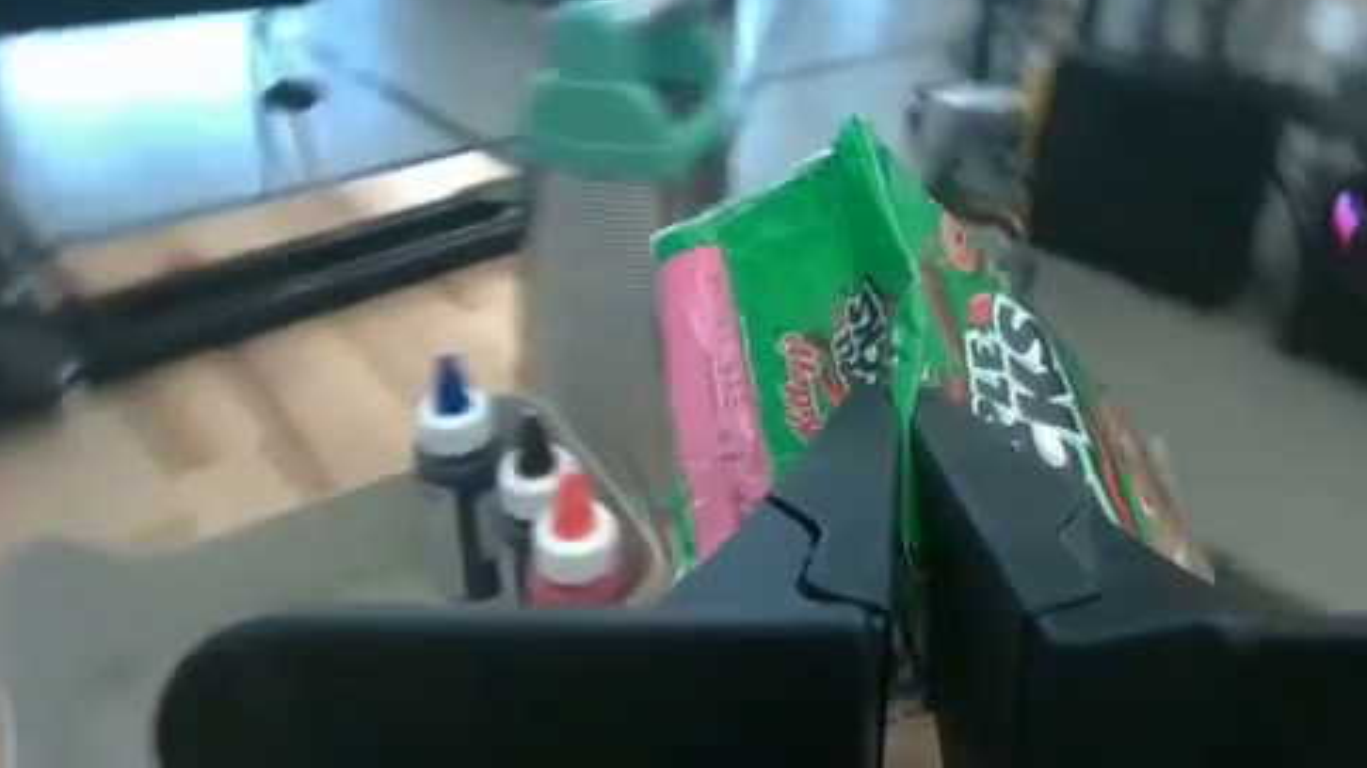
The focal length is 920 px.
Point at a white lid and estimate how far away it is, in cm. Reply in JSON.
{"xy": [450, 433], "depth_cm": 36.0}
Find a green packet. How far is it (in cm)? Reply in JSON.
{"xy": [834, 289], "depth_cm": 12.3}
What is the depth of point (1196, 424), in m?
1.986
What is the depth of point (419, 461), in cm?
36.9
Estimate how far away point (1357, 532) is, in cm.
173.9
